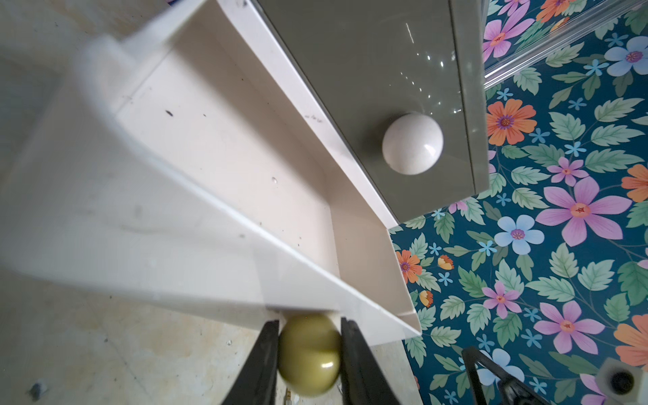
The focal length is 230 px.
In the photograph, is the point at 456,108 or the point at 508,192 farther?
the point at 508,192

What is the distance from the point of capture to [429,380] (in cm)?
59.7

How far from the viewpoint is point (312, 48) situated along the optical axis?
93 mm

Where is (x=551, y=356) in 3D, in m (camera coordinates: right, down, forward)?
(0.527, 0.314, 0.497)

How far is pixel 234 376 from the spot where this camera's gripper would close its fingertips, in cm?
12.8

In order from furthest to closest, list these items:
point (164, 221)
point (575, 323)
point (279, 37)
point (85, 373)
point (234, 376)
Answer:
point (575, 323) → point (234, 376) → point (85, 373) → point (279, 37) → point (164, 221)

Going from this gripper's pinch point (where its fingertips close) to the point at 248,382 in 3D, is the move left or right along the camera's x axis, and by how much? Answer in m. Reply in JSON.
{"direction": "left", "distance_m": 0.019}

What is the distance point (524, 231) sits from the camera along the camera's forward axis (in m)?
0.553

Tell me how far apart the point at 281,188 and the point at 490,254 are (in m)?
0.649

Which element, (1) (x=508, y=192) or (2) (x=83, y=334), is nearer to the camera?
(2) (x=83, y=334)

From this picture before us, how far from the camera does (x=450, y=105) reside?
0.114m

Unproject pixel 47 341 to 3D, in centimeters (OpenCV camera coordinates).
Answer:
(-12.6, 6.1, 10.7)

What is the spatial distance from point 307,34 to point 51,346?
17.7cm

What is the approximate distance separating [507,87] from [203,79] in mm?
806

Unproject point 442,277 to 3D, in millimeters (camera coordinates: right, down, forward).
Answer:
(358, 191, 622)

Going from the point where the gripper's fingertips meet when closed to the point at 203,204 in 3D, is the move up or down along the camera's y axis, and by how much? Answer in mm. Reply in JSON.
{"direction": "up", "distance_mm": 50}

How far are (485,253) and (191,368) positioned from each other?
68.3 centimetres

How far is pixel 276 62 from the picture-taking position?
0.096 m

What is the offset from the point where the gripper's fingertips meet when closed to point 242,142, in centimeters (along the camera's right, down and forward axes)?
(-4.3, -8.5, 4.3)

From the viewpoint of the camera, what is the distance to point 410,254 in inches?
26.50

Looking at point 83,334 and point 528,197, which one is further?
point 528,197

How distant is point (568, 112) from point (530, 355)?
545 mm

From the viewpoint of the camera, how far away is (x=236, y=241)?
5.4 cm

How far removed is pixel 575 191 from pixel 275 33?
75.5 centimetres

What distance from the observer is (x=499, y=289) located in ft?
1.834

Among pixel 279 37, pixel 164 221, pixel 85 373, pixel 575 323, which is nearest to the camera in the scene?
pixel 164 221

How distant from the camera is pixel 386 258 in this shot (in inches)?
7.40
